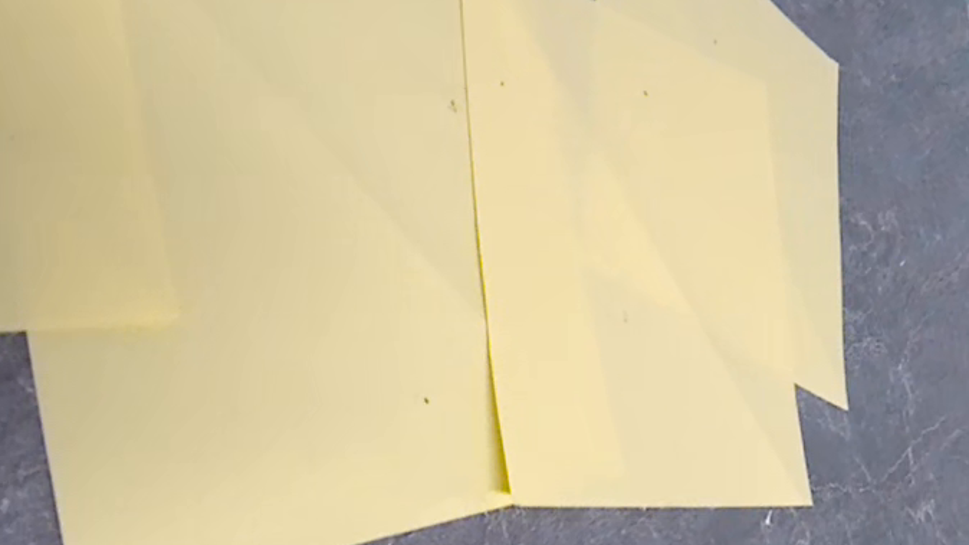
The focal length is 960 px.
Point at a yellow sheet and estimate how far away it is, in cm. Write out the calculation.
Location: (618, 137)
Edges: (604, 6), (658, 505)
Size in the image = √((658 - 604)² + (505 - 6)²) = 502 px
True size ≈ 18.8 cm
Depth = focal length · true size / size in the image = 960 · 18.8 / 502 = 36.0 cm
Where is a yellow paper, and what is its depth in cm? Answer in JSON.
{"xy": [273, 430], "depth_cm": 25.0}
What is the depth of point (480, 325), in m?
0.308
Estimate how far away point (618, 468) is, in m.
0.344
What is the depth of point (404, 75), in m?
0.304
